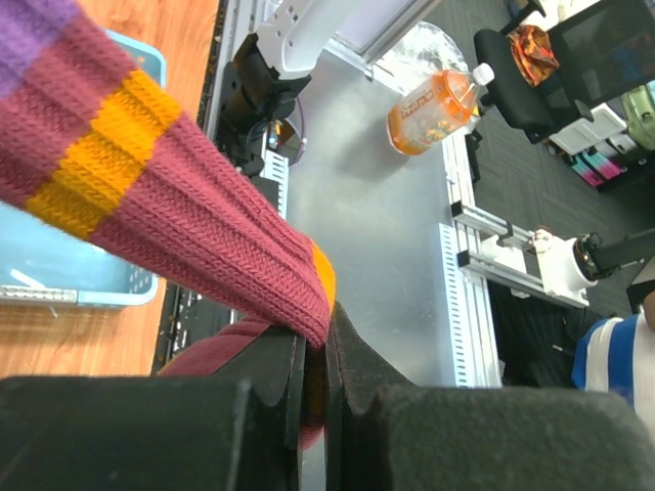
### From where this photo was taken, how far away is the spot at pixel (438, 91) (inches)? A rough figure will do. Just the number.
30

### Compute the depth of the spot at pixel (537, 237) in camera coordinates. In inches, please. A rough figure will do. Just the number.
40

### Which one is closer up, the spot at pixel (525, 285) or the spot at pixel (500, 94)?
spot at pixel (525, 285)

### Is it the case that the spot at pixel (22, 55) lies farther from the camera than the spot at pixel (273, 189)? Reply YES or NO.
NO

### Range to the spot at pixel (124, 185) (inches)? A rough figure will do. Just the number.
3

### What is the Euclidean distance between the spot at pixel (537, 237) and the spot at pixel (273, 189) (inches)? A rough figure will do. Just the number.
26

